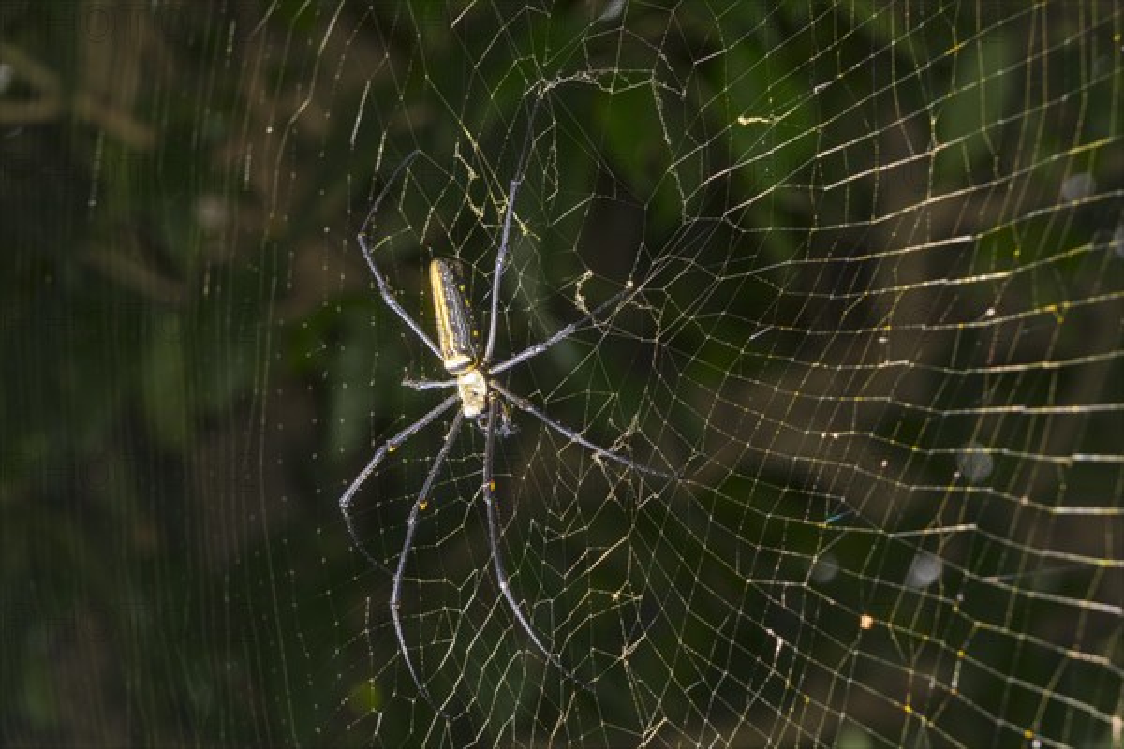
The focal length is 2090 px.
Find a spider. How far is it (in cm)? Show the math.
Location: (469, 399)
Edge pixels: (418, 152), (435, 708)
Size in pixels = √((435 - 418)² + (708 - 152)²) = 556 px
Real size ≈ 14.0 cm
Distance from the camera = focal length × real size / size in pixels = 2090 × 14.0 / 556 = 52.6 cm
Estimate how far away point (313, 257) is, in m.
0.702
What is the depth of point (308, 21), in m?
0.674
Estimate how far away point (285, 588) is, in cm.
71.2
